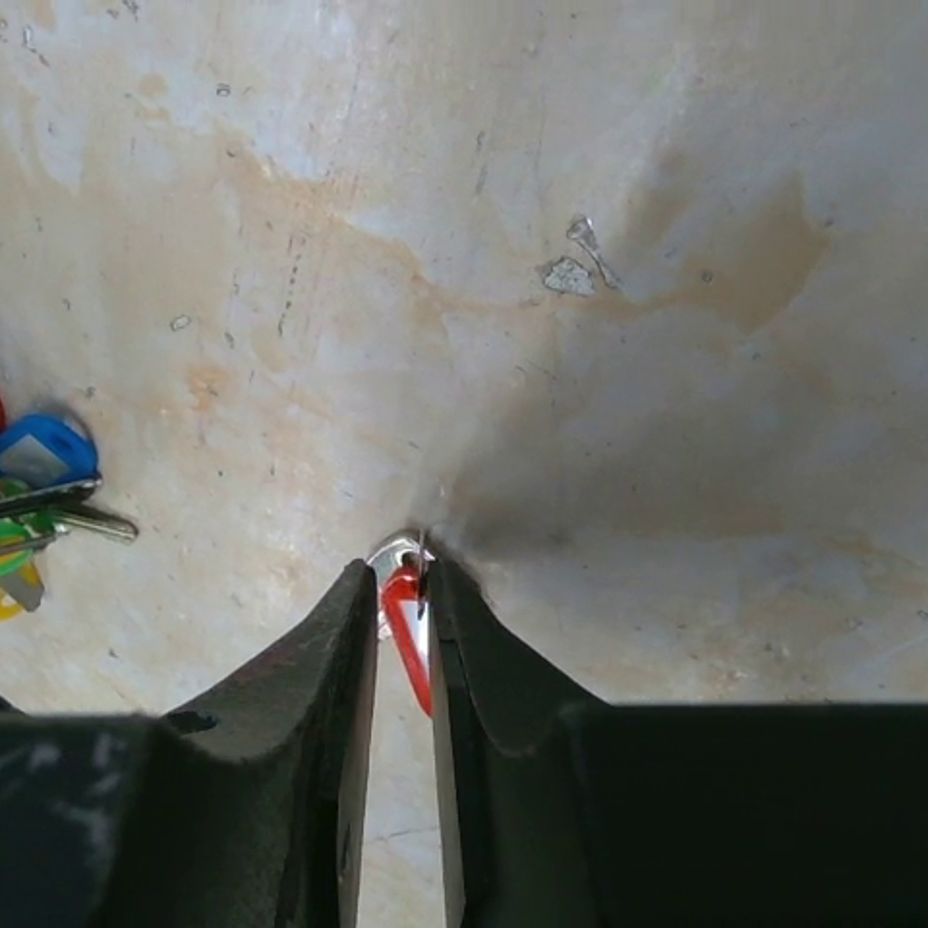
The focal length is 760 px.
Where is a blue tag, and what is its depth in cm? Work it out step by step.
Pixel: (41, 449)
Edges: (38, 414), (38, 486)
Apparent span = 486 − 414 = 72 px
Actual span ≈ 1.9 cm
Depth = focal length × actual span / apparent span = 760 × 1.9 / 72 = 20.1 cm
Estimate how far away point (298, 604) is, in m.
0.188
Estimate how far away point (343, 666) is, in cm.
9.2
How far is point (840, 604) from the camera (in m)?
0.122
